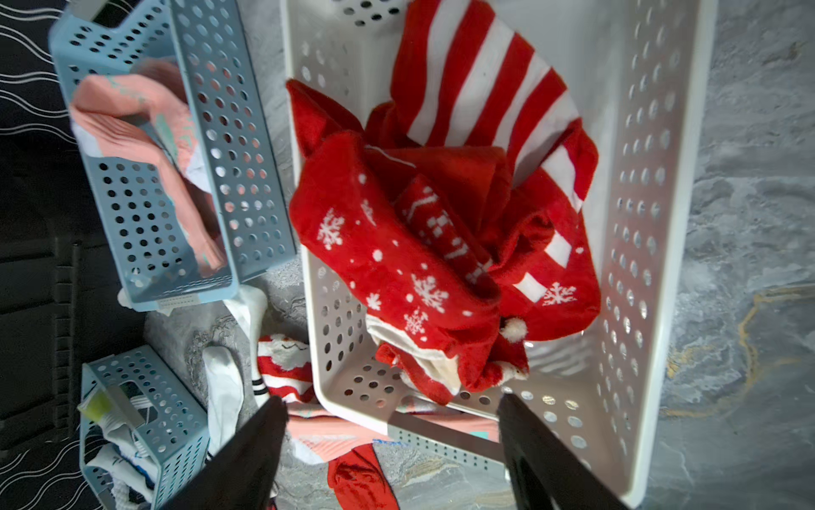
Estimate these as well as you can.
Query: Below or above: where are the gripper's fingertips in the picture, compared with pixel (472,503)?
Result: above
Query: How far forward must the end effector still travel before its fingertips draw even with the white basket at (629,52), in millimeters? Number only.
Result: 134
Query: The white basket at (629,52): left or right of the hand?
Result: right
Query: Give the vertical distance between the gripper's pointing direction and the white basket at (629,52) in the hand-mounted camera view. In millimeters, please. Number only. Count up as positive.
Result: 110
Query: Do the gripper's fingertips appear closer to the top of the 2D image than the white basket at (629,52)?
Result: no
